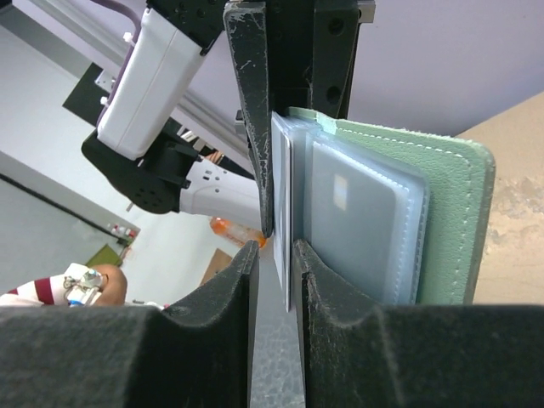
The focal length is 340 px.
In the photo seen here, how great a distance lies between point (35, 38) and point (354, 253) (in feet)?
11.642

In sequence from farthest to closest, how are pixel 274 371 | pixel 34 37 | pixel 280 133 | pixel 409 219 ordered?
pixel 34 37 > pixel 274 371 > pixel 280 133 > pixel 409 219

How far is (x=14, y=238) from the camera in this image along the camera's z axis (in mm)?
2384

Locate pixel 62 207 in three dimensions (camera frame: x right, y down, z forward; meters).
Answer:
(-1.664, -0.005, 2.555)

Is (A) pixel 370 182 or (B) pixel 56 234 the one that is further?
(B) pixel 56 234

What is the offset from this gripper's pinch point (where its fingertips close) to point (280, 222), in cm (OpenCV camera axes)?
(0.3, -0.9, 1.6)

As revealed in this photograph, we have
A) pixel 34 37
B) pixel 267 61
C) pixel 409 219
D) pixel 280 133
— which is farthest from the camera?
pixel 34 37

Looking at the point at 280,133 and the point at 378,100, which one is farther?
the point at 378,100

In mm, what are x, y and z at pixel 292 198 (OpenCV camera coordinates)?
(6, -4, 142)

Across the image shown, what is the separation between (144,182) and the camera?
1.305 feet

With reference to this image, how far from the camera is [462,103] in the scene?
575mm

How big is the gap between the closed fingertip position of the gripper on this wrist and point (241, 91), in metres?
0.086

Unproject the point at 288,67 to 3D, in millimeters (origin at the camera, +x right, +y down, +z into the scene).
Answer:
(6, -76, 179)

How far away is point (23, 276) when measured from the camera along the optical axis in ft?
7.713

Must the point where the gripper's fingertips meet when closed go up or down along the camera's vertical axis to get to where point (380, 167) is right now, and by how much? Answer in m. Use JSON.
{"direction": "up", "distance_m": 0.027}

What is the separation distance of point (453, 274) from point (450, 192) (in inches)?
0.84

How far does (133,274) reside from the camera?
263.3 centimetres

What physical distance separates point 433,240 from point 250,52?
13.3 cm

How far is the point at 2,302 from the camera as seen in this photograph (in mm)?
1041

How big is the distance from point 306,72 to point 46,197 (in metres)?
2.924

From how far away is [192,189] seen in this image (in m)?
0.416

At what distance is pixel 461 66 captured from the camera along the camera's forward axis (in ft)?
1.733

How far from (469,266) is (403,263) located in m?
0.016

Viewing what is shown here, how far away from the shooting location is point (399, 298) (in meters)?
0.093

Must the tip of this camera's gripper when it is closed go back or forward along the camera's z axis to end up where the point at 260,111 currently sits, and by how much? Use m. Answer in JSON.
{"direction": "forward", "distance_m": 0.032}

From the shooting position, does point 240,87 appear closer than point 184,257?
Yes

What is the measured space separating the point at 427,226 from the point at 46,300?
50.03 inches
